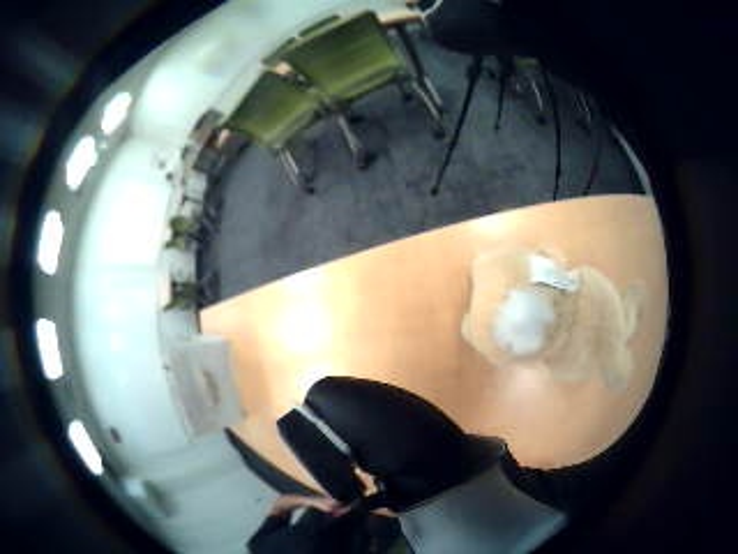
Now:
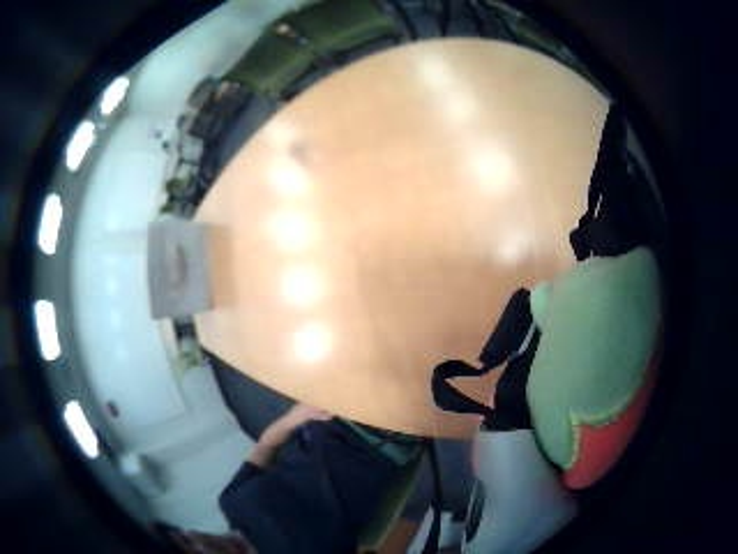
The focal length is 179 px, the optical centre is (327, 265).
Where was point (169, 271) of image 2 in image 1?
[203, 397]
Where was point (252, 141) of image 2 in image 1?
[278, 292]
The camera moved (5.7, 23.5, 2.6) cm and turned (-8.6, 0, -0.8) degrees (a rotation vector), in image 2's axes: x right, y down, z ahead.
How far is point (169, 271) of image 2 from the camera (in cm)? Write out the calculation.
In image 1: (203, 397)
Lens distortion: too large to triangulate
Estimated depth ≈ 30.2 cm
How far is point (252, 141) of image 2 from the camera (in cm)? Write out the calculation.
In image 1: (278, 292)
Lens distortion: too large to triangulate
Estimated depth ≈ 28.0 cm
